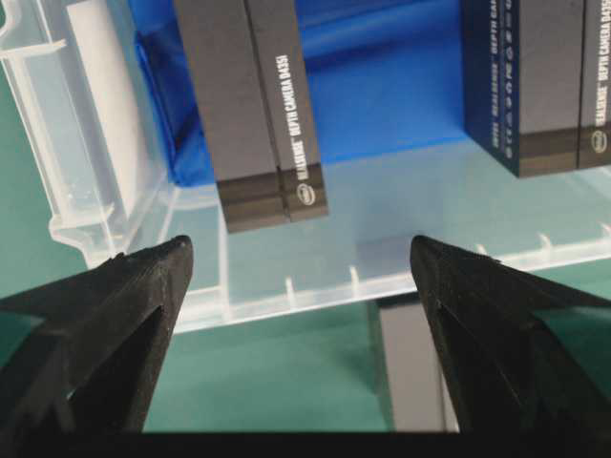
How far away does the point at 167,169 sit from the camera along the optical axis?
0.375m

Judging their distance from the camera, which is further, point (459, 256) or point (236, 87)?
point (236, 87)

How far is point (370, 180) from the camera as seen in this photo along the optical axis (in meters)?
0.369

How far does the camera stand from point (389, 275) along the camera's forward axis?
0.929ft

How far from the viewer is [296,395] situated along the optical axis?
495 mm

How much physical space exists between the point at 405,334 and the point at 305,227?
0.332 feet

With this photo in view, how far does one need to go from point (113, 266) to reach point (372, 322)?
31.8 cm

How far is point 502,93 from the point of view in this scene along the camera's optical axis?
0.321 meters

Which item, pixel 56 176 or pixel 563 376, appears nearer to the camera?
pixel 563 376

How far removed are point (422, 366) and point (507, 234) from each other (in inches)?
4.82

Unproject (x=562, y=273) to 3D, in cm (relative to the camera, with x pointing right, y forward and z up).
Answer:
(21.0, 47.6, -3.9)

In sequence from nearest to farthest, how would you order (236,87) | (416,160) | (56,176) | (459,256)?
(459,256)
(56,176)
(236,87)
(416,160)

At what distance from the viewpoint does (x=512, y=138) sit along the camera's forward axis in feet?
1.047

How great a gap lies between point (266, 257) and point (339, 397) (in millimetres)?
235

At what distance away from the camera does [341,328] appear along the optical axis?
0.473 metres

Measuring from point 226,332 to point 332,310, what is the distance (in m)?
0.083

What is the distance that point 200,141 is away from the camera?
0.377 meters

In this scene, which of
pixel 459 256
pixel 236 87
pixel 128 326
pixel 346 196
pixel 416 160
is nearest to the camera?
pixel 128 326

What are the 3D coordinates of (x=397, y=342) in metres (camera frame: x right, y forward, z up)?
(0.063, 0.376, -0.073)

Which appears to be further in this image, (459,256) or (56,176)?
(56,176)

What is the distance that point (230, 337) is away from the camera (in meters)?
0.467

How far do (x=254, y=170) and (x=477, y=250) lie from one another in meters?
0.115

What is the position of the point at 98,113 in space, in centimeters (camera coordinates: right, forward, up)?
(-8.5, 26.1, 4.8)
